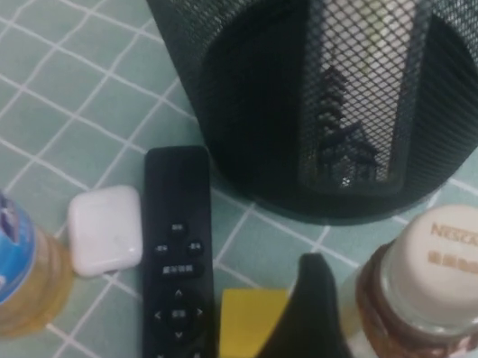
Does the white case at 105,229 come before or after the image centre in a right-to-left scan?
after
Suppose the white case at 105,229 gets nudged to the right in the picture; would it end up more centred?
yes
